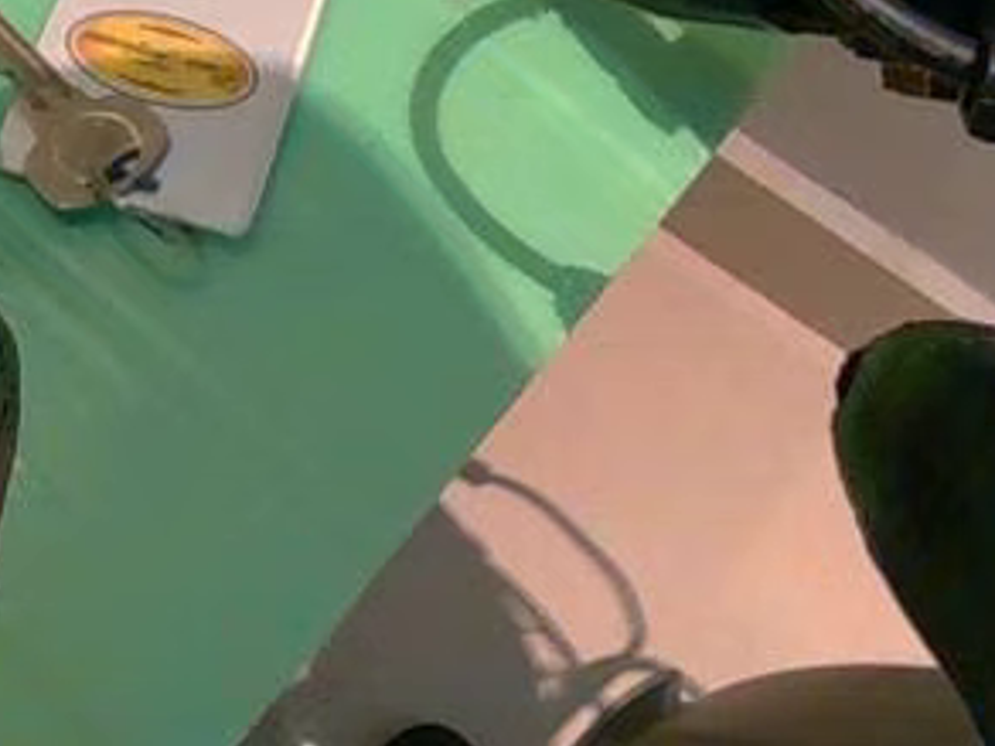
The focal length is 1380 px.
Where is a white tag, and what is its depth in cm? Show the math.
Location: (189, 5)
Endpoints: (58, 2), (297, 82)
Size in the image = sqrt((297 - 58)**2 + (82 - 2)**2) = 252 px
True size ~ 4.9 cm
Depth = focal length * true size / size in the image = 1380 * 4.9 / 252 = 26.8 cm
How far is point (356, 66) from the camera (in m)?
0.276
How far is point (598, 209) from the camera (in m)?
0.275
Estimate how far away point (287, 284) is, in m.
0.254
